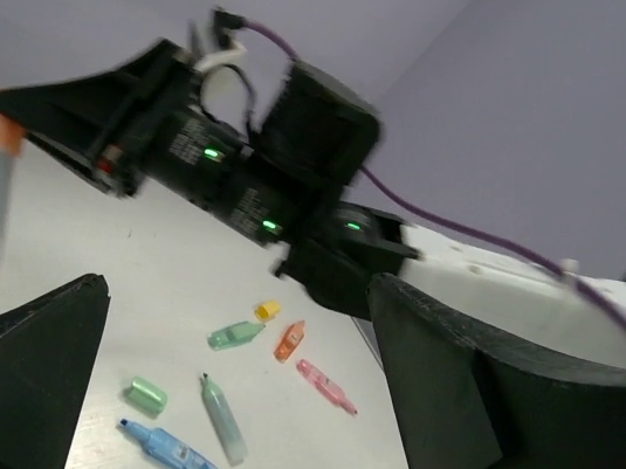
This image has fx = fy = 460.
Only counting the approach direction, the green cap at (x=143, y=394) is forward of the fingertip plane by 8.3 centimetres.
The gap between the jaw tips and the blue pen at (x=159, y=445) is about 35.6 centimetres.
The green cap at (x=143, y=394) lies to the gripper's left.
